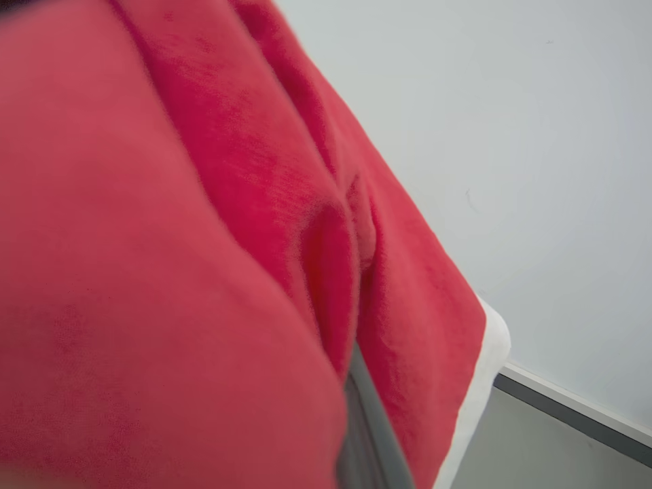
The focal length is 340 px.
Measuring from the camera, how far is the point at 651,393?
0.518 metres

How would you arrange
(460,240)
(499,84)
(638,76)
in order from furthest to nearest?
1. (460,240)
2. (499,84)
3. (638,76)

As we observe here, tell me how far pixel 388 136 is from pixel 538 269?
36.3cm

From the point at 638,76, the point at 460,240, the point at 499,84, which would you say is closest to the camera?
the point at 638,76

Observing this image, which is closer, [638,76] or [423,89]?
[638,76]

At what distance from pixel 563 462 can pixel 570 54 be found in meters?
0.625

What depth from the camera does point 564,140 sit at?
0.492 m

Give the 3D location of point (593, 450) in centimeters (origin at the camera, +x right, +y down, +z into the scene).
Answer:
(46.4, 35.5, 53.8)

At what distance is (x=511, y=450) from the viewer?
542 mm

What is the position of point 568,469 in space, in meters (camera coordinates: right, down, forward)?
(0.402, 0.370, 0.512)

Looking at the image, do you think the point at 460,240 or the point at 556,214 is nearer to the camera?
the point at 556,214

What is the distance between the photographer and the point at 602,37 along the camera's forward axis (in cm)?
43.1

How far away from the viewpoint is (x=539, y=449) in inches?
21.37

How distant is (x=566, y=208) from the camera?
0.518 meters

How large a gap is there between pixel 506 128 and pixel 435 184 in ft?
0.477

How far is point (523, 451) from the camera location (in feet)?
1.772

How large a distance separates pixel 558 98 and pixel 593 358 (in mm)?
433

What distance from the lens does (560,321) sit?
576 mm

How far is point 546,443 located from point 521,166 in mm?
478

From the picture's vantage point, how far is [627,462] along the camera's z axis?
1.697ft

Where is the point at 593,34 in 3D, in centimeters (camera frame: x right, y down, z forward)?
(34.1, -26.8, 43.4)

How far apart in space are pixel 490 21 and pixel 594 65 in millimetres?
154
